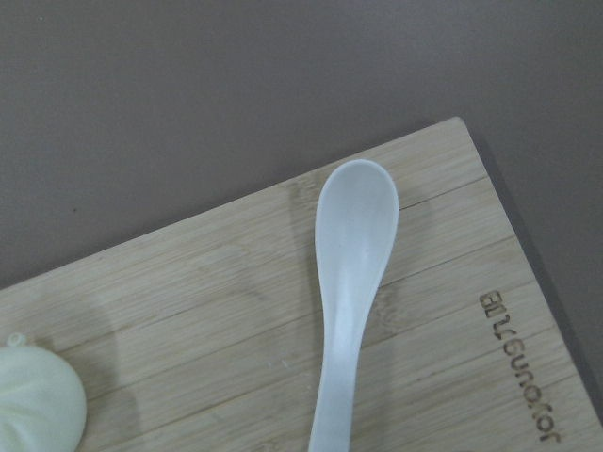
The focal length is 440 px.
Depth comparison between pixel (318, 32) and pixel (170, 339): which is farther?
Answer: Pixel (318, 32).
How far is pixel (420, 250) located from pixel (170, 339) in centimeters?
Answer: Approx. 12.6 centimetres.
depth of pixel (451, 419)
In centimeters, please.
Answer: Approx. 19.7 centimetres.
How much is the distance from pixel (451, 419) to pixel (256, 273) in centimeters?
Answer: Approx. 11.1 centimetres.
